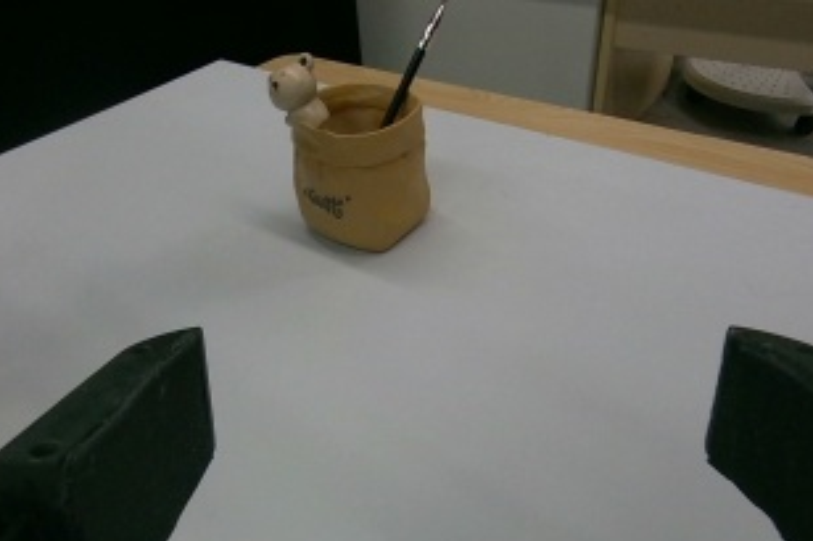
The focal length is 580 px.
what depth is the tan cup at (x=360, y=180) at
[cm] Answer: around 31.5 centimetres
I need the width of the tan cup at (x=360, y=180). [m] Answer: around 0.075 metres
